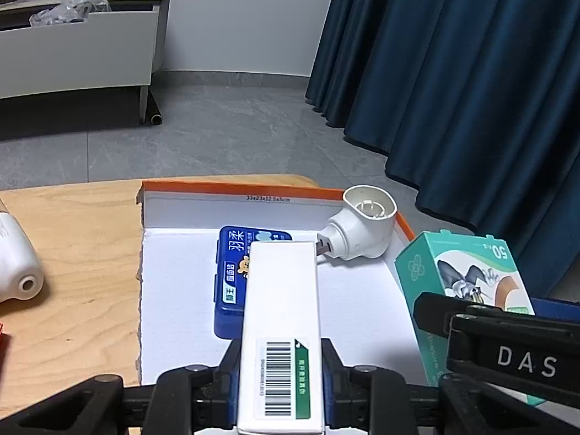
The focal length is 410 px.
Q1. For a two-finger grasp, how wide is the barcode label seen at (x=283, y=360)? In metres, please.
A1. About 0.014 m.

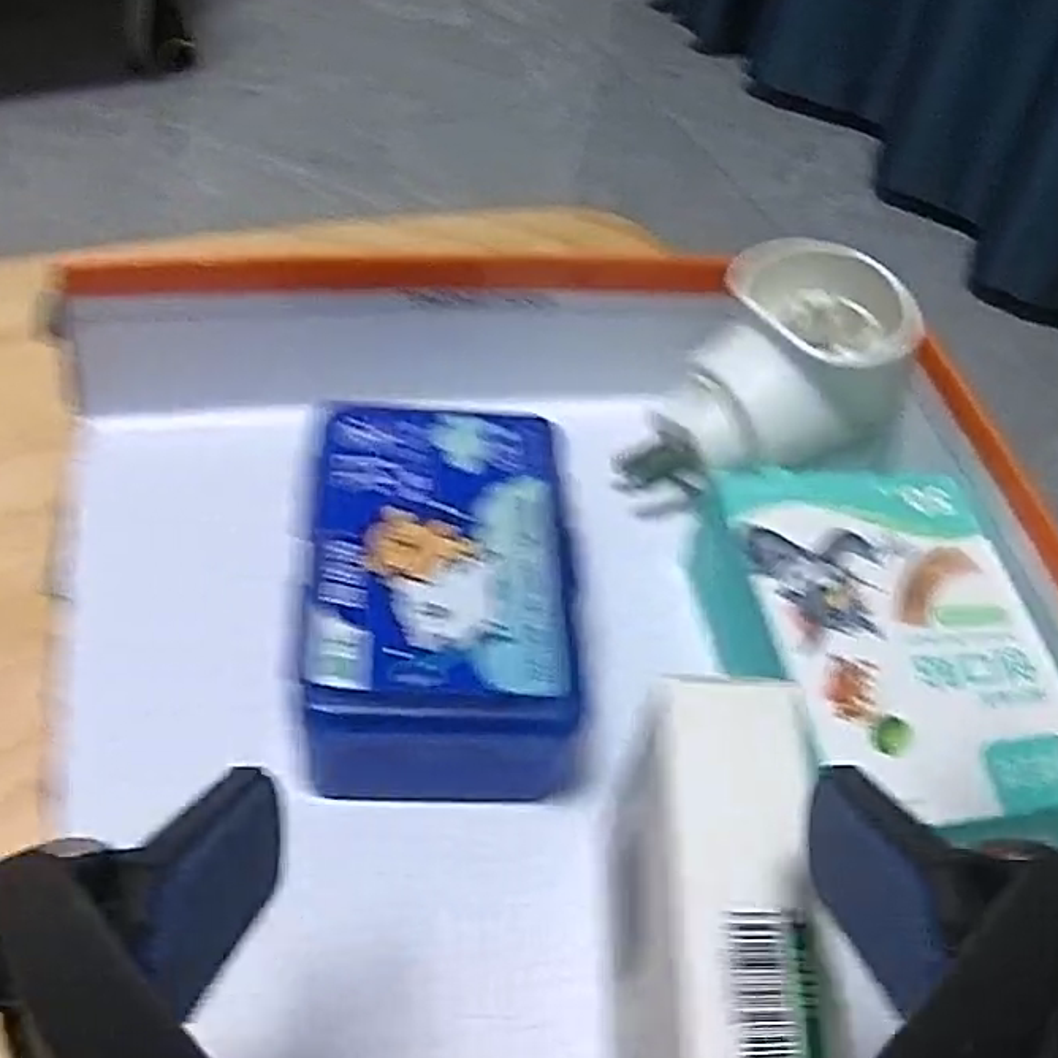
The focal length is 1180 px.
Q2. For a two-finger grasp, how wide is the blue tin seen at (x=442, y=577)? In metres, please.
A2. About 0.056 m.

